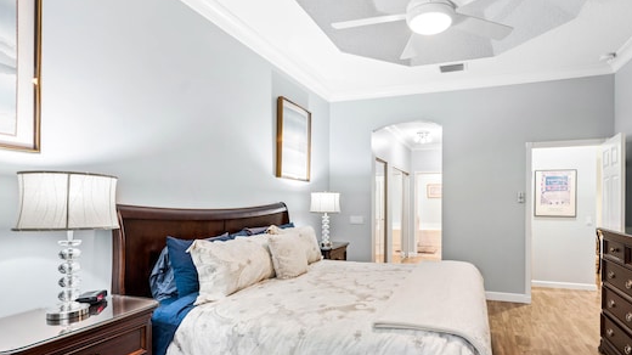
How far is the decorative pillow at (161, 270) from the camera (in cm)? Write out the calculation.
Endpoints: (162, 248), (173, 296)
Real span ≈ 31.7 cm
Span in pixels = √((173 − 162)² + (296 − 248)²) = 49 px
Focal length ≈ 350 px
Depth = focal length × real span ÷ span in pixels = 350 × 31.7 ÷ 49 = 226.4 cm
